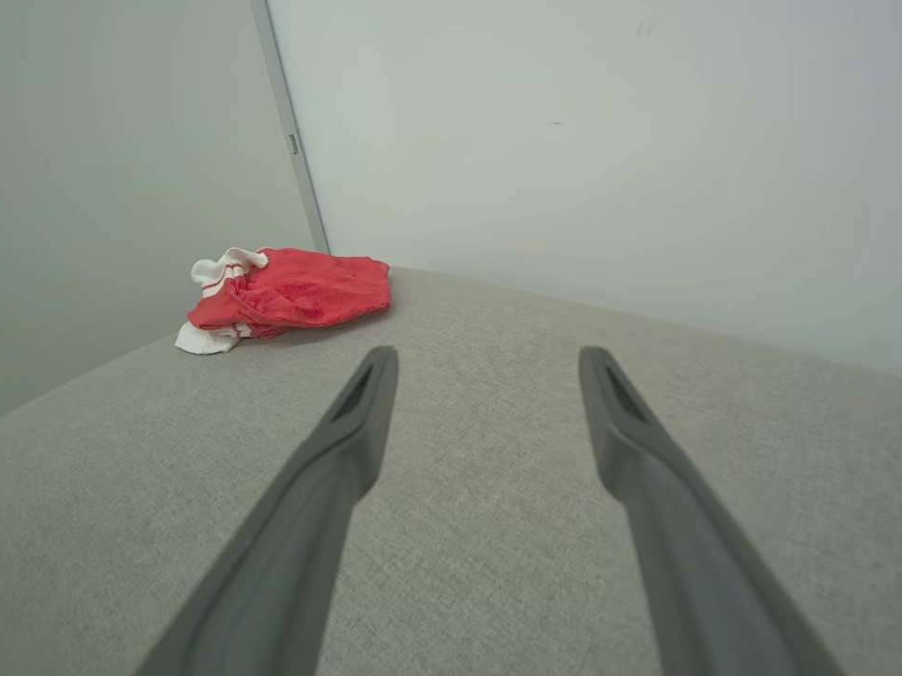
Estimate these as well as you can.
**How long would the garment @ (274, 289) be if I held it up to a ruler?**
197 millimetres

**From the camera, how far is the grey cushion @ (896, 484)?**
226 millimetres

